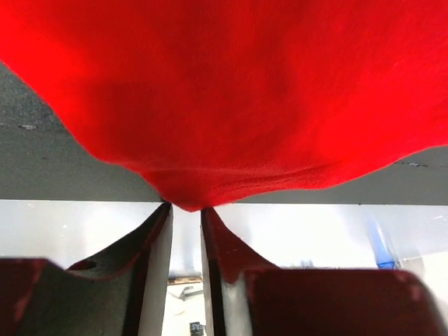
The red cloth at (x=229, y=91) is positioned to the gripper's right.
